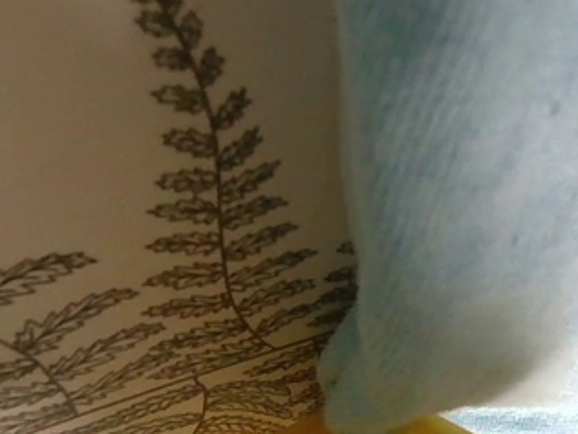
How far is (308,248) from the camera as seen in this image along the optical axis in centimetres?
6.8

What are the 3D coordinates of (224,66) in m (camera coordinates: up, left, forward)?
(0.011, 0.005, 0.051)

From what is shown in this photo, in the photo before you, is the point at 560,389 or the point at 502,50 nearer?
the point at 502,50

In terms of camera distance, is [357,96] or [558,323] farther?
[558,323]

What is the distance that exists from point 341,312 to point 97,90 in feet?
0.129

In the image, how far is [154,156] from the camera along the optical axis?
5.4cm

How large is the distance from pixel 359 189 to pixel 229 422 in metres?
0.037

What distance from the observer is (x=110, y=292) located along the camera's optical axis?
0.063m

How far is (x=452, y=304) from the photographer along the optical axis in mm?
73

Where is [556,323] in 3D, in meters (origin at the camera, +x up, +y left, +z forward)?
(-0.013, -0.032, 0.082)

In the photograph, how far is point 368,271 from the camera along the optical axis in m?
0.069

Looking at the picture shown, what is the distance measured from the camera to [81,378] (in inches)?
2.77

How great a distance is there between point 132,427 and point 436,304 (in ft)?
0.116

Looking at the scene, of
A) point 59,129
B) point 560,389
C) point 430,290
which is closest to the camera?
point 59,129

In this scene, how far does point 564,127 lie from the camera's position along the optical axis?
0.202 ft

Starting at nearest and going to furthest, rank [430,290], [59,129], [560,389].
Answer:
[59,129], [430,290], [560,389]

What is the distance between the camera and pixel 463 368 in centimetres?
8.1

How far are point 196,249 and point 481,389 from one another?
43 millimetres

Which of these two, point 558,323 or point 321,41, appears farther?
point 558,323

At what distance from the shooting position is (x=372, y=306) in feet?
0.237

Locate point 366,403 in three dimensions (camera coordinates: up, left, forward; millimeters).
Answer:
(-21, -9, 81)

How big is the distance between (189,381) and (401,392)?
0.023 m

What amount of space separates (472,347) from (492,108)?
0.032 metres
